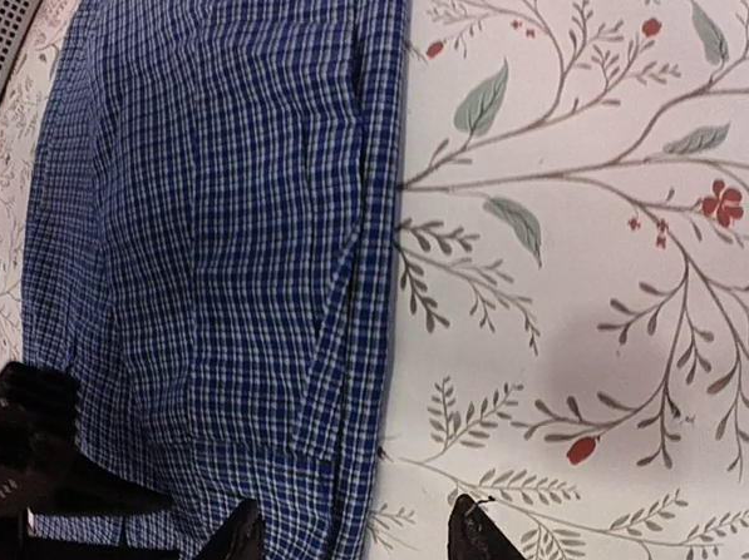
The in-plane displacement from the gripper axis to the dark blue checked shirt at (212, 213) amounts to 59 mm to the left and 46 mm up.
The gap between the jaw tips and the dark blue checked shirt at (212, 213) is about 132 mm.
